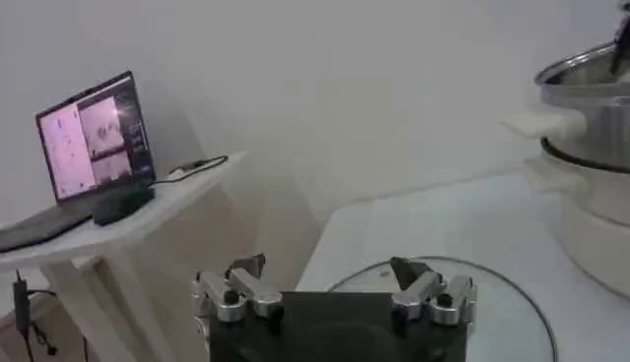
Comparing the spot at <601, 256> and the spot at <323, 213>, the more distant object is the spot at <323, 213>.
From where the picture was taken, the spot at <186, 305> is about 1172 millimeters away.
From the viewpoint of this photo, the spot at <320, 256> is 611 millimeters away.
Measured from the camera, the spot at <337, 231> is 678 millimeters away.
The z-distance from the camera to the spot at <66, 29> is 879 millimeters.
